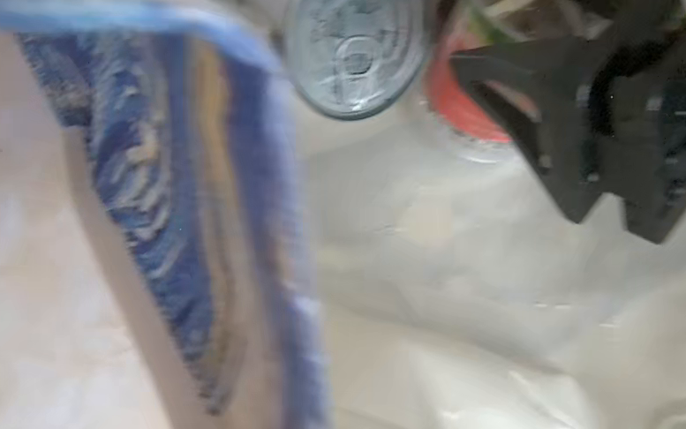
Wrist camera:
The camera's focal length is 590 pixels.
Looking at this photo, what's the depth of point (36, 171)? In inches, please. Close to 12.4 inches.
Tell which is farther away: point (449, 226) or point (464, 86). The farther one is point (449, 226).
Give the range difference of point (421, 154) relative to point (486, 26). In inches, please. It's 2.4 inches farther away.
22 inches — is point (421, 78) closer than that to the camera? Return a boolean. true
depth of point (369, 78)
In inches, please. It's roughly 10.5 inches from the lens.
